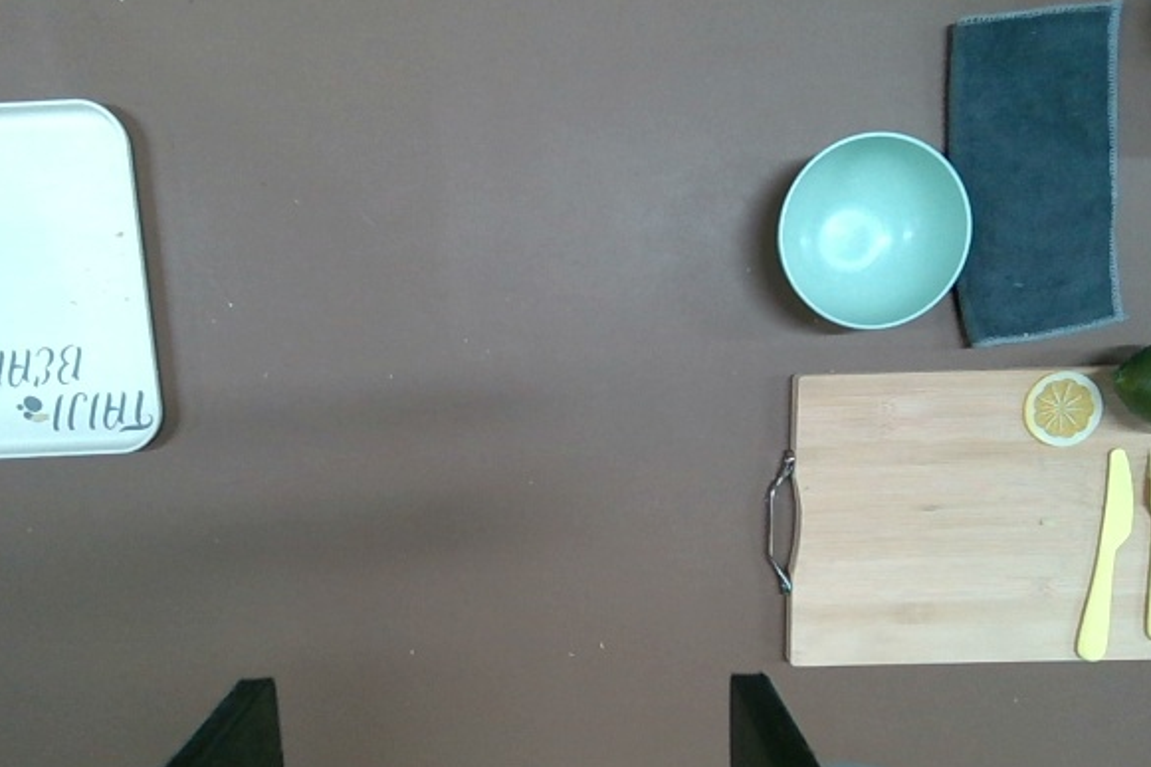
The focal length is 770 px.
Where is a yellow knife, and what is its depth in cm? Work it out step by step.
Pixel: (1118, 506)
Edge pixels: (1090, 661), (1127, 454)
Size in pixels = sqrt((1127 - 1090)**2 + (661 - 454)**2) = 210 px
Physical size ~ 17.0 cm
Distance from the camera = focal length * physical size / size in pixels = 770 * 17.0 / 210 = 62.3 cm
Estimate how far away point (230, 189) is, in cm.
57.9
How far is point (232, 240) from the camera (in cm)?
58.5
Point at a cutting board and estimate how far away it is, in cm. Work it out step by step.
Pixel: (951, 526)
Edge pixels: (983, 372), (989, 661)
Size in pixels = sqrt((989 - 983)**2 + (661 - 372)**2) = 289 px
Physical size ~ 23.6 cm
Distance from the camera = focal length * physical size / size in pixels = 770 * 23.6 / 289 = 62.9 cm
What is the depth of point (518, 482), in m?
0.609
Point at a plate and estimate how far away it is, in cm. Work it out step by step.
Pixel: (34, 316)
Edge pixels: (26, 104), (41, 454)
Size in pixels = sqrt((41 - 26)**2 + (454 - 104)**2) = 350 px
Physical size ~ 26.8 cm
Distance from the camera = focal length * physical size / size in pixels = 770 * 26.8 / 350 = 59.0 cm
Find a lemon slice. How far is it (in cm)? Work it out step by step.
Pixel: (1060, 405)
Edge pixels: (1025, 408), (1102, 408)
Size in pixels = 1102 - 1025 = 77 px
Physical size ~ 5.9 cm
Distance from the camera = focal length * physical size / size in pixels = 770 * 5.9 / 77 = 59.0 cm
